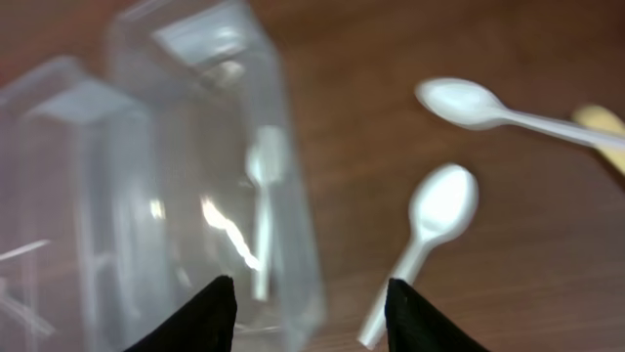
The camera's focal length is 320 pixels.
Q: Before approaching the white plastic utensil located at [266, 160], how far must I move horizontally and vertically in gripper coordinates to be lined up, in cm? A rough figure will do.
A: 5 to the left, 5 down
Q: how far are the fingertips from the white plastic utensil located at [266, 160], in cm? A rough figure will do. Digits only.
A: 24
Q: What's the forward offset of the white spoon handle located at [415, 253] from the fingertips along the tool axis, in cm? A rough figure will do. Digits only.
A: 14
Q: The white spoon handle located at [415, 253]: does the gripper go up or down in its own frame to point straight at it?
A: down
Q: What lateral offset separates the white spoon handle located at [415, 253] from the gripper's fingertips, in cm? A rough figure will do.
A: 9 to the right
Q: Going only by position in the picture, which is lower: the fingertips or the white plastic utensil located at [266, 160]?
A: the fingertips
